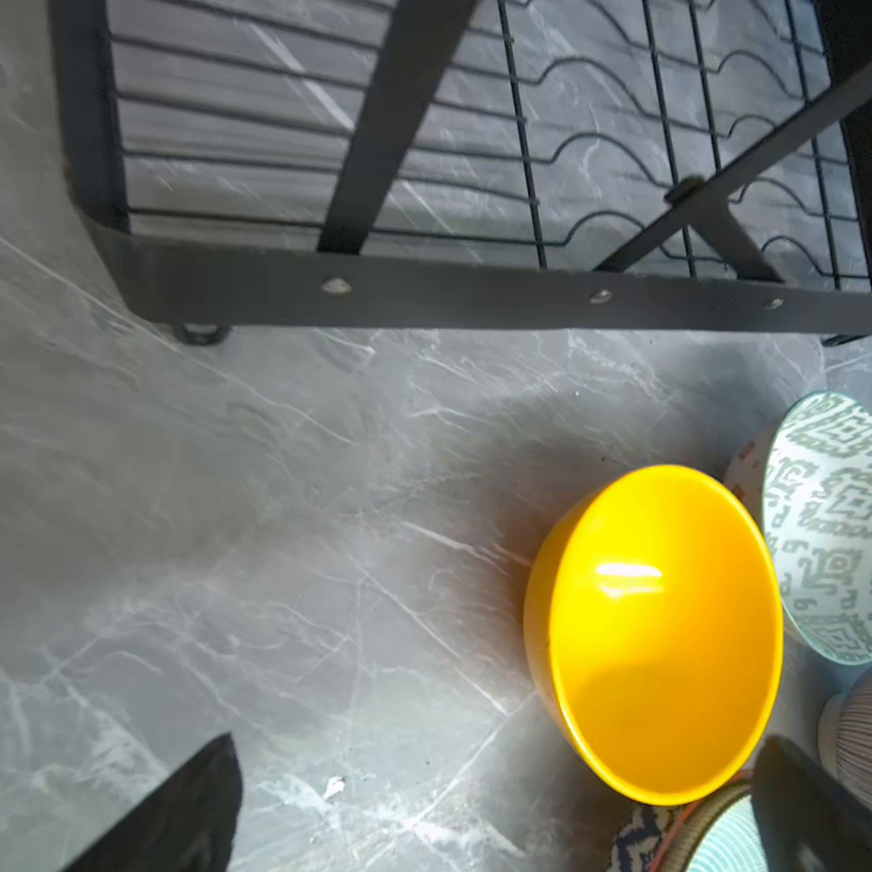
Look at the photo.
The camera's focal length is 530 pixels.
does the orange-rimmed bowl located at (631, 862) fall within 30 cm of gripper tips
=> Yes.
How should I move, left or right, to get my gripper in line with the striped bowl located at (866, 722)?
=> Right.
Along the approach vector, what's the offset from the TCP to the striped bowl located at (866, 722)?
=> About 11.8 cm.
